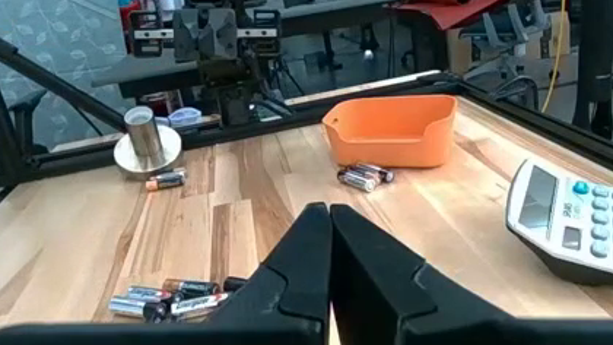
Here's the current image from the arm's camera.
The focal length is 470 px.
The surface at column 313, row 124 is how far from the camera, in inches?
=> 30.4 in
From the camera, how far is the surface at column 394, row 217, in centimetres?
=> 47.2 cm
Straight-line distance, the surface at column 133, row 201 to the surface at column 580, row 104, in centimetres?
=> 254.8 cm
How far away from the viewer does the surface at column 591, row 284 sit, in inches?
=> 13.7 in
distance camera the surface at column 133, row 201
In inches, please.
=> 23.8 in
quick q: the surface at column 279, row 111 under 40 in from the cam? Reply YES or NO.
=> YES
